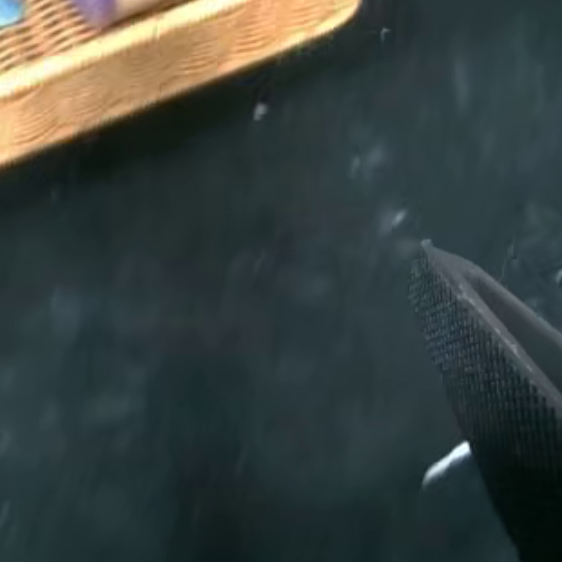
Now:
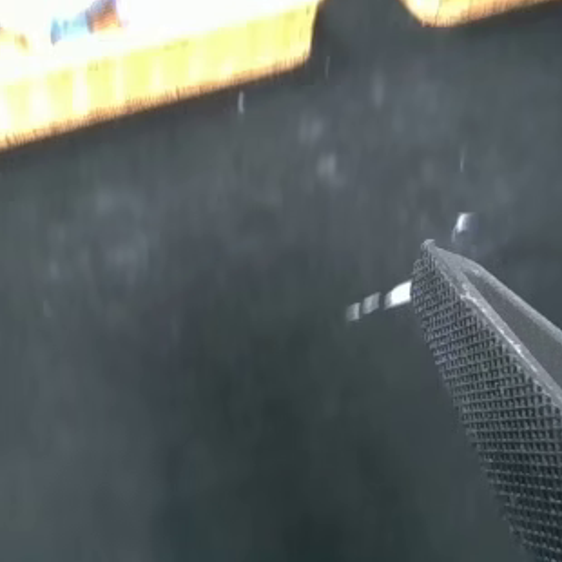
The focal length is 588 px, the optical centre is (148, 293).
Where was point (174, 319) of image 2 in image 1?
[191, 506]
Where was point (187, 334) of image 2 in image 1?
[211, 529]
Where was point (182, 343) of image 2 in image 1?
[204, 544]
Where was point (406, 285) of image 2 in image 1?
hidden
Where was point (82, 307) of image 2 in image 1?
[52, 498]
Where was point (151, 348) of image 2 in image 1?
[161, 558]
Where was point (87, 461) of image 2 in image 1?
out of view
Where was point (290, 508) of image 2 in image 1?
out of view
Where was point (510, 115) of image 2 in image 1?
out of view
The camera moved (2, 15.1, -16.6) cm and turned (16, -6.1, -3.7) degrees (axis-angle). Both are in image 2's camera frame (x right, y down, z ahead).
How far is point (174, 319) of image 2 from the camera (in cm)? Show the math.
Match in image 1: (191, 506)
Lens distortion: small
With the camera's turn undone = (191, 506) rotated by (-16, 6.1, 3.7) degrees = (245, 729)
Disparity in y = 729 - 319 = 410 px
Pixels from centre = 729 - 293 = 436 px
Depth = (focal length * move down - pixels from centre * move ahead) / disparity = (588 * 15.1 - 436 * (-16.6)) / 410 = (8878.8 - (-7237.6)) / 410 = 16116.4 / 410 = 39.3 cm
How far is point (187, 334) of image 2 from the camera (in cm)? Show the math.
Match in image 1: (211, 529)
Lens distortion: small
With the camera's turn undone = (211, 529) rotated by (-16, 6.1, 3.7) degrees = (268, 764)
Disparity in y = 764 - 334 = 430 px
Pixels from centre = 764 - 293 = 471 px
Depth = (focal length * move down - pixels from centre * move ahead) / disparity = (588 * 15.1 - 471 * (-16.6)) / 430 = (8878.8 - (-7818.6)) / 430 = 16697.4 / 430 = 38.8 cm
